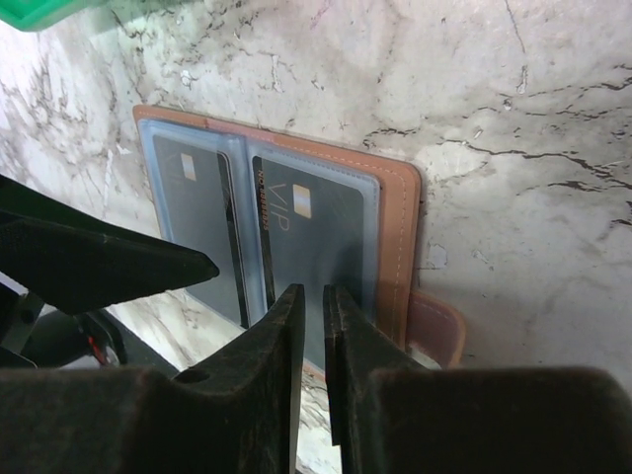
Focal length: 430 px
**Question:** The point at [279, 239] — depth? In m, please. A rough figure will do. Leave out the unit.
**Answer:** 0.16

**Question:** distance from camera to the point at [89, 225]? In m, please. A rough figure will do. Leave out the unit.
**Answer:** 0.15

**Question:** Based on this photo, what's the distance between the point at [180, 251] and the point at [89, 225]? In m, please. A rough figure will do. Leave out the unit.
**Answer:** 0.03

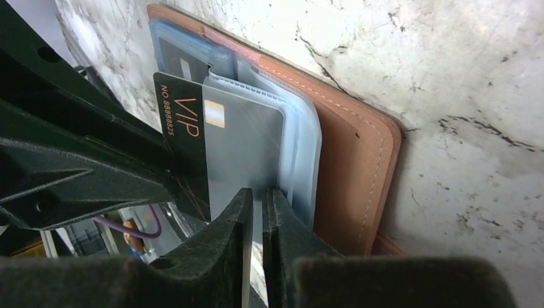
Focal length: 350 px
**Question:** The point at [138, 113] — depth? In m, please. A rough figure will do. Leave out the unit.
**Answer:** 0.36

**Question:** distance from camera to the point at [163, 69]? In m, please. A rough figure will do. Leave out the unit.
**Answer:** 0.18

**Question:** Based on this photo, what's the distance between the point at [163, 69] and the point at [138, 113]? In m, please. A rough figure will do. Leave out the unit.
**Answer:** 0.20

